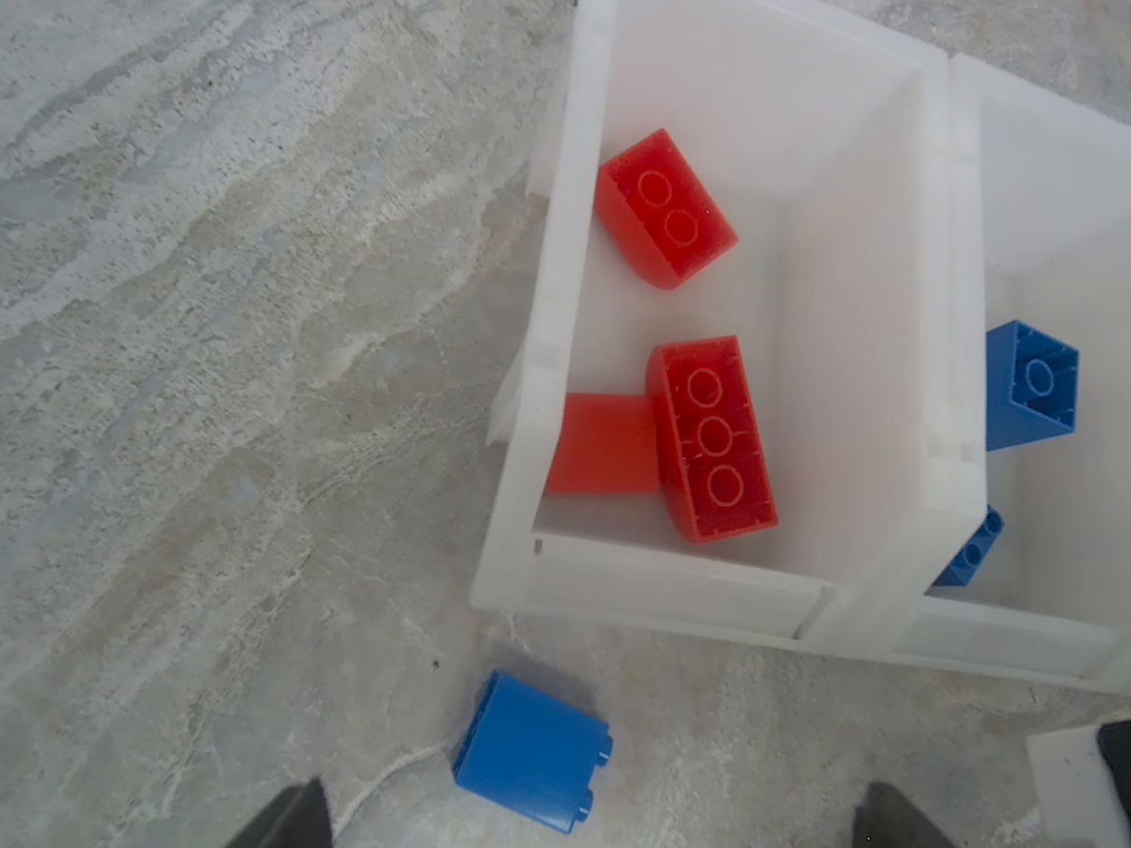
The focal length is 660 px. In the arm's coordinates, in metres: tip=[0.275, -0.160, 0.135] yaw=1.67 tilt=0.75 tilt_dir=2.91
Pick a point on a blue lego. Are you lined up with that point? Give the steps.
Blue lego: pixel (536, 748)
Where the gripper would land, going straight down: (488, 704)
Gap right in the picture: about 0.015 m
Gap up in the picture: about -0.013 m
Picture right, in the arm's axes = (cos(yaw), sin(yaw)) = (cos(1.67), sin(1.67)) = (-0.099, 0.995)
Picture up, in the arm's axes = (-sin(yaw), cos(yaw)) = (-0.995, -0.099)
Move = gap right * picture right + gap up * picture up = 0.015 * (-0.099, 0.995) + (-0.013) * (-0.995, -0.099) = (0.011, 0.016) m
New position = tip + move = (0.275, -0.160) + (0.011, 0.016) = (0.286, -0.144) m
Distance to move = sqrt(0.011^2 + 0.016^2) = 0.019 m
Lined up (within 0.02 m)? 0.019 < 0.02, so yes
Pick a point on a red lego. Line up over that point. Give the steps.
Red lego: pixel (659, 215)
Where the gripper would land, going straight down: (488, 704)
Gap right in the picture: about 0.057 m
Gap up in the picture: about 0.154 m
Picture right, in the arm's axes = (cos(yaw), sin(yaw)) = (cos(1.67), sin(1.67)) = (-0.099, 0.995)
Picture up, in the arm's axes = (-sin(yaw), cos(yaw)) = (-0.995, -0.099)
Move = gap right * picture right + gap up * picture up = 0.057 * (-0.099, 0.995) + 0.154 * (-0.995, -0.099) = (-0.159, 0.041) m
New position = tip + move = (0.275, -0.160) + (-0.159, 0.041) = (0.116, -0.119) m
Distance to move = sqrt((-0.159)^2 + 0.041^2) = 0.164 m
Lined up before moving (within 0.02 m)? 0.164 >= 0.02, so no
